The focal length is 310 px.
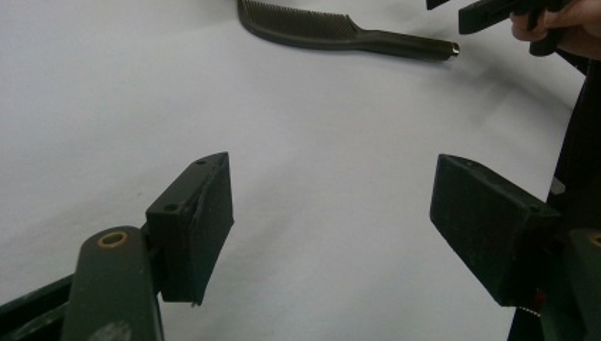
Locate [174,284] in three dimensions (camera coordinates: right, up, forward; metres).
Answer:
(-0.029, -0.026, 0.071)

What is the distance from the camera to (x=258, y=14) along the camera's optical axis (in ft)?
0.811

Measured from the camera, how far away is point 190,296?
0.072 meters

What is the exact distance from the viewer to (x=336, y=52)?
0.266 meters

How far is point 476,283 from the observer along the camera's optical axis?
0.189 meters

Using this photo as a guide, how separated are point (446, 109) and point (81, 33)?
11.14 inches

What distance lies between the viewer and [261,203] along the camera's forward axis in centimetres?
16.5

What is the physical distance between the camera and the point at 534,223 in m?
0.068

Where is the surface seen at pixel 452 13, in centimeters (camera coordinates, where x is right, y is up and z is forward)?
(20.1, 20.8, 40.7)

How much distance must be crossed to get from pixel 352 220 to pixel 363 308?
0.157ft

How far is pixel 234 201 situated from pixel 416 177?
131 millimetres

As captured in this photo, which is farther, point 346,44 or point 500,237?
point 346,44

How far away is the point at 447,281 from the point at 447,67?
23.6 cm

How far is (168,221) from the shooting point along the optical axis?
6.6 centimetres

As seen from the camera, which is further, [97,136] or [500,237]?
[97,136]

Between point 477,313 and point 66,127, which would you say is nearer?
point 66,127

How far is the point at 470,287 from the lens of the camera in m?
0.186

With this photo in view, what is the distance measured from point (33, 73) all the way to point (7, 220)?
0.267 feet

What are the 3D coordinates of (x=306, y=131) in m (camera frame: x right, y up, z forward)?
(0.004, 0.025, 0.204)

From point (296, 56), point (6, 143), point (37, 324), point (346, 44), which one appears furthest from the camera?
point (346, 44)

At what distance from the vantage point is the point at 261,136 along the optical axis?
189 mm

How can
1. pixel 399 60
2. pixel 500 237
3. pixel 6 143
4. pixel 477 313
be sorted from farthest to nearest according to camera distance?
pixel 399 60, pixel 477 313, pixel 6 143, pixel 500 237

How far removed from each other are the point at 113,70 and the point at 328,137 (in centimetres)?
13.5
